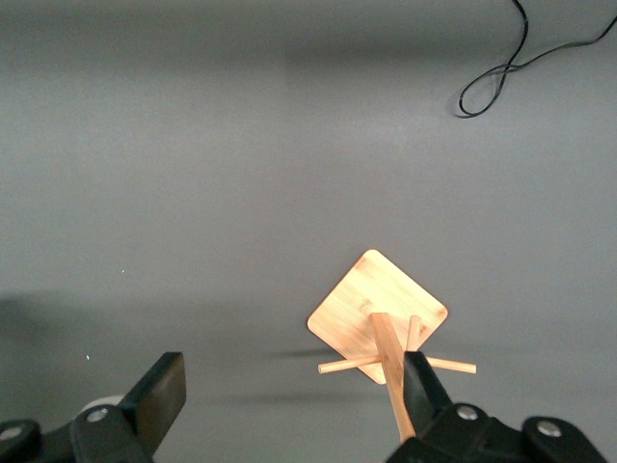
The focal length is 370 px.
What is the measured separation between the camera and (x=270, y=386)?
609 millimetres

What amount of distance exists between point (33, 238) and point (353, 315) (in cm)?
52.8

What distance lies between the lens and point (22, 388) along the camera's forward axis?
0.624 metres

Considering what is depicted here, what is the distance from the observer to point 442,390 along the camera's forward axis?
118mm

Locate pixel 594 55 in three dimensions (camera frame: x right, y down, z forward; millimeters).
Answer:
(411, -257, 537)

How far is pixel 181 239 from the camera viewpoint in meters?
0.587

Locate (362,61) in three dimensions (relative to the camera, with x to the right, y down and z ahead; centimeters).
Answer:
(7.7, -25.3, 54.8)

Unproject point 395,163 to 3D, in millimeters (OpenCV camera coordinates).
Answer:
(128, -105, 562)

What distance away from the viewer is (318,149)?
564 mm

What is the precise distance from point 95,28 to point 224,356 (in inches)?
21.37

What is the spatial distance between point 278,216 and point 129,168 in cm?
24.3

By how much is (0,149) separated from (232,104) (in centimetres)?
37.6

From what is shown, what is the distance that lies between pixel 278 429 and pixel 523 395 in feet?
1.323

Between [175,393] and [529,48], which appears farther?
[529,48]

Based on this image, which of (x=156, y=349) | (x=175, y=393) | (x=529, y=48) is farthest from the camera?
(x=156, y=349)

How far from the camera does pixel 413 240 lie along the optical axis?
57.4cm

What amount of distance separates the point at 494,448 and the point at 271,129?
0.524m

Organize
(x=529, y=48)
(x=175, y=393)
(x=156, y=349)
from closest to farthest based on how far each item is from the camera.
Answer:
1. (x=175, y=393)
2. (x=529, y=48)
3. (x=156, y=349)

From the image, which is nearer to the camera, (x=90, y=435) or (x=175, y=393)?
(x=90, y=435)

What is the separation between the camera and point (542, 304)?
22.74 inches

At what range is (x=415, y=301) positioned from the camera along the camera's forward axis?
577 mm

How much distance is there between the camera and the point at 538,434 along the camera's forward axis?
0.094 metres

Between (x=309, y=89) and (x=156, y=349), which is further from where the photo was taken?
(x=156, y=349)
